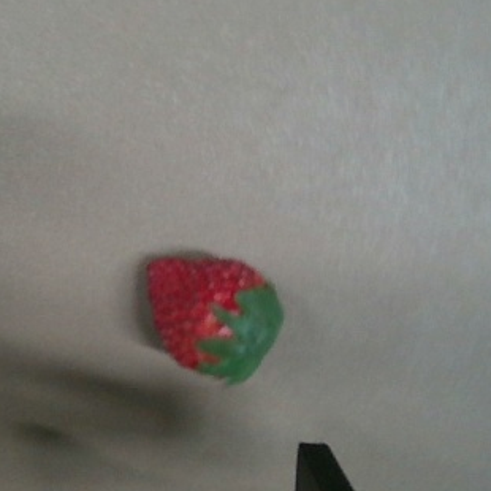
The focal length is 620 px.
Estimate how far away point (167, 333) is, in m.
0.158
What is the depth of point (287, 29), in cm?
16.4
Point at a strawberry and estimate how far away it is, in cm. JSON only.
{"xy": [216, 309], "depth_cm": 15.0}
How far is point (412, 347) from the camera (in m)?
0.182
